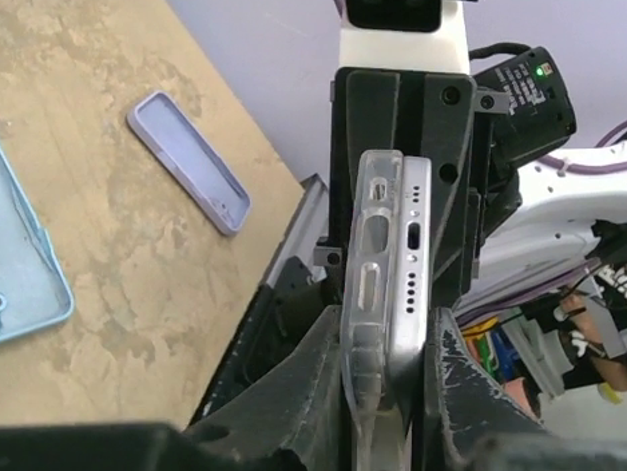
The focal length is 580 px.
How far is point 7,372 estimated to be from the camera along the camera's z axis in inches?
14.54

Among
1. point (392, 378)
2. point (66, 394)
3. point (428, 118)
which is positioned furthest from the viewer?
point (66, 394)

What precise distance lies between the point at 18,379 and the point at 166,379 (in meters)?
0.112

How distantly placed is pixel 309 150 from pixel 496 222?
47.0cm

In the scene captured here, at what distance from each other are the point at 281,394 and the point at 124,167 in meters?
0.475

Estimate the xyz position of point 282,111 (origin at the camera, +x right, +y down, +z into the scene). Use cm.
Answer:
(-3.8, -16.8, 79.6)

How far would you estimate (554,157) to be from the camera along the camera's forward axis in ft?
1.392

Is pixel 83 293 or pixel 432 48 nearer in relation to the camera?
pixel 432 48

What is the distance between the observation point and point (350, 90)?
0.776 ft

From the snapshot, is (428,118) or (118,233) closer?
(428,118)

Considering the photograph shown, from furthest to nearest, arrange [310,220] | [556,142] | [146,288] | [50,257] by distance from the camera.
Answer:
[310,220]
[146,288]
[50,257]
[556,142]

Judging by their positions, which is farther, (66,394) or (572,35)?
(572,35)

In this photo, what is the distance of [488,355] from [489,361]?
0.052ft

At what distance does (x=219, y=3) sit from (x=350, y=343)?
0.710m

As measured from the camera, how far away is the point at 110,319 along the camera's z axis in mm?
446

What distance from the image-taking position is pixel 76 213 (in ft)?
1.525

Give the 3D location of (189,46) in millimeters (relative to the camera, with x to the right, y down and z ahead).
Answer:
(-144, -227, 720)

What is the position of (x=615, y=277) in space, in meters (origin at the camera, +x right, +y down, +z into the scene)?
(0.489, 0.070, 0.863)

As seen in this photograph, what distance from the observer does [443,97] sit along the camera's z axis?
23.1cm

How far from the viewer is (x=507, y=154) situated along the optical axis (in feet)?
1.042

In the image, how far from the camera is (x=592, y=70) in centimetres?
67.0

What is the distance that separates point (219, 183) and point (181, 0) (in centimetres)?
26.9

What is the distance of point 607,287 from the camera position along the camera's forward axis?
2.783 feet
